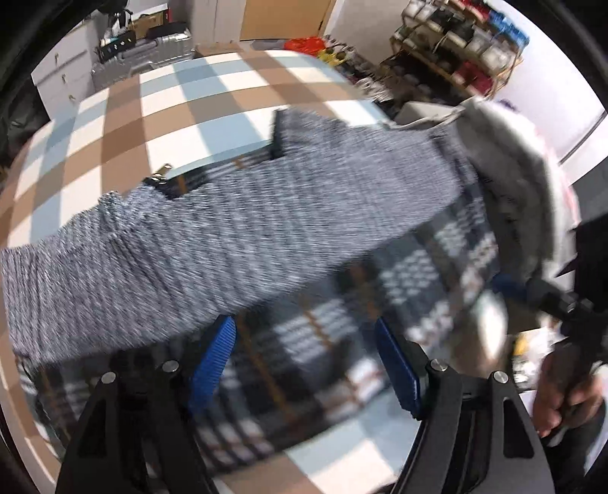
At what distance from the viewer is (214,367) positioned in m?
0.08

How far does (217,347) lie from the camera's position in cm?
8.8

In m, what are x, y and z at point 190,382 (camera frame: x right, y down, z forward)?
(-0.038, 0.040, 0.064)

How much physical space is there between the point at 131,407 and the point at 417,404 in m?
0.10

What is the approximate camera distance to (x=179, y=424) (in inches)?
1.73

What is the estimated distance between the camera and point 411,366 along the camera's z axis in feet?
0.23

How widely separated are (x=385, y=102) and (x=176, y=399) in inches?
60.15

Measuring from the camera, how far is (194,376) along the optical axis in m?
0.07

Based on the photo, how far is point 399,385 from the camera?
0.243ft

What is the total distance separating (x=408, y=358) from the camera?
0.08m

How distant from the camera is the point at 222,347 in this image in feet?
0.30

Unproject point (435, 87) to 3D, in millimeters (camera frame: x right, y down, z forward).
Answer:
(722, -952, 890)
